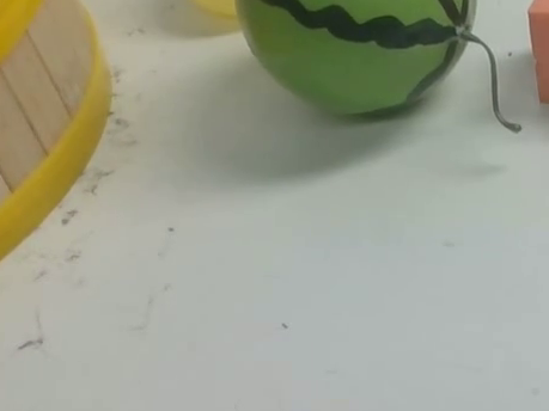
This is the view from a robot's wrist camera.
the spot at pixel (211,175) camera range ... 36.7 cm
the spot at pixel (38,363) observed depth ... 32.4 cm
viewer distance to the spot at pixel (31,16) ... 35.8 cm
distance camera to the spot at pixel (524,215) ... 31.2 cm
